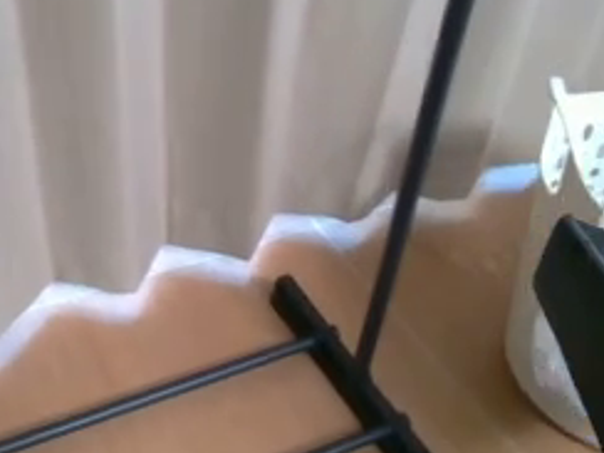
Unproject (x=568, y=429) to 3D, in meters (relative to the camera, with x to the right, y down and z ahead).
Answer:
(0.330, 0.257, 1.060)

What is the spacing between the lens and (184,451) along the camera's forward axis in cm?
97.6

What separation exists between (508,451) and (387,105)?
49.6 centimetres

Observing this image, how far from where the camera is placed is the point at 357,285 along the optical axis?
4.117ft

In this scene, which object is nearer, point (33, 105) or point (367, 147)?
point (33, 105)

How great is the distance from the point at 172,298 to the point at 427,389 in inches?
14.98

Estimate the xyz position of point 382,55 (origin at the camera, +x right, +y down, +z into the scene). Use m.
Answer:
(0.102, -0.226, 1.129)

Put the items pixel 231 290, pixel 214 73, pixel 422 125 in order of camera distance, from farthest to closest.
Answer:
pixel 231 290 → pixel 214 73 → pixel 422 125

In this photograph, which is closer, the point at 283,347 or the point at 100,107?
the point at 100,107

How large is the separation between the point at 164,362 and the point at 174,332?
5.6 cm

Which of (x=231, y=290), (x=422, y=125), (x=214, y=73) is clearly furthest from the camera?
(x=231, y=290)

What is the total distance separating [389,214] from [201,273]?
12.89 inches

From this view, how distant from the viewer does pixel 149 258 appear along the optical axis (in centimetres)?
112.5

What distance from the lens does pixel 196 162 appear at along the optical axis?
1.099 meters

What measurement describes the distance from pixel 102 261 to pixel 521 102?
0.717m

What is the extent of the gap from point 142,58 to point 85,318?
0.399m

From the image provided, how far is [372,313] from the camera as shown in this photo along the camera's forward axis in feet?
3.221

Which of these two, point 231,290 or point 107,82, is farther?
point 231,290

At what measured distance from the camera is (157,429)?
99.8cm

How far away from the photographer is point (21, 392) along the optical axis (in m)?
1.013

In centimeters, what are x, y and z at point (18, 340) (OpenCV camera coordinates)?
(-38.9, 15.5, 106.7)

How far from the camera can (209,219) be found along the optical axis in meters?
1.161

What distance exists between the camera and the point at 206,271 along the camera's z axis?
1226mm
